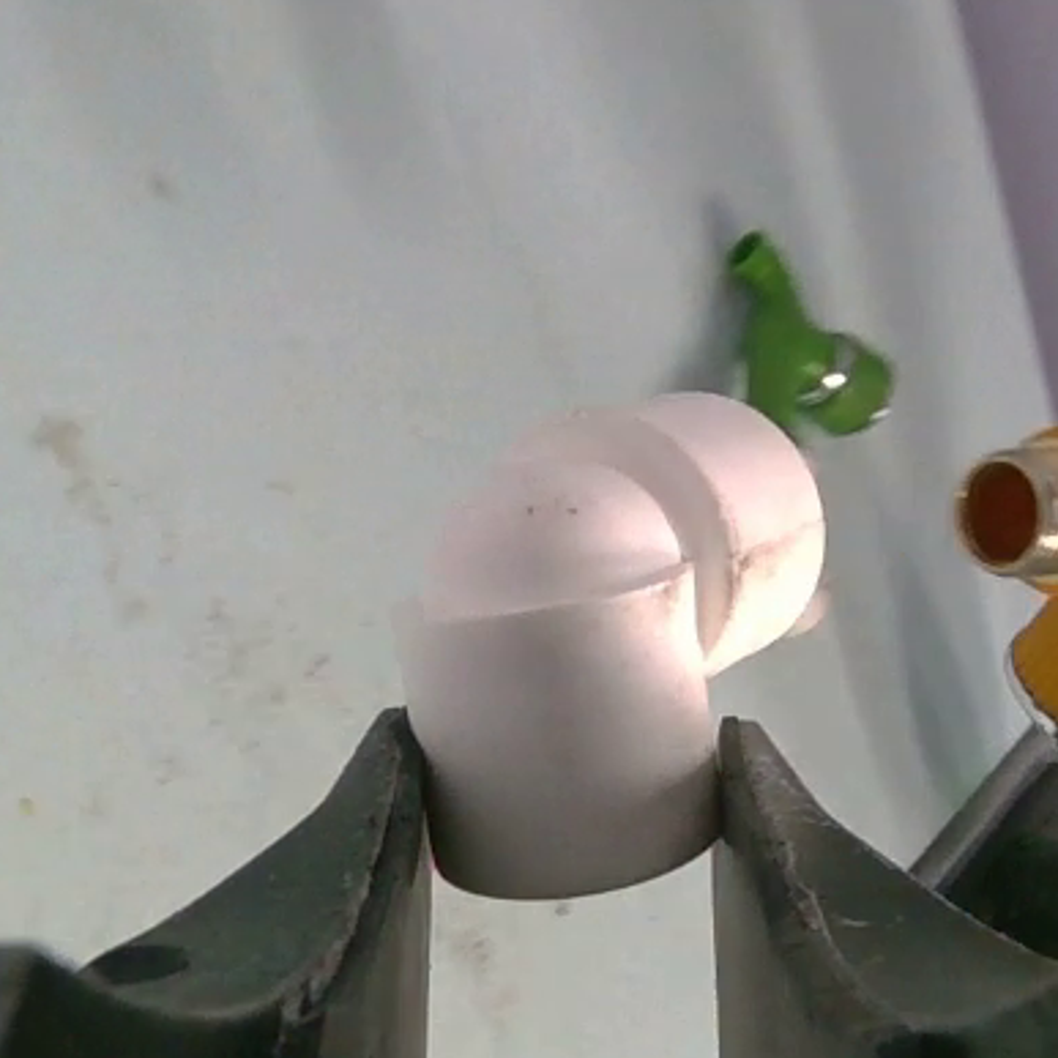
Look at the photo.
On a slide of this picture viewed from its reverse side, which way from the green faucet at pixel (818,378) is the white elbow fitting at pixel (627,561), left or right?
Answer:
Right
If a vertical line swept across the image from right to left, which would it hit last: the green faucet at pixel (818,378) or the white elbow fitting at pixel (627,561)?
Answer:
The white elbow fitting
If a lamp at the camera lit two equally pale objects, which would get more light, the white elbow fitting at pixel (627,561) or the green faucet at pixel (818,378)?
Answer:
The white elbow fitting
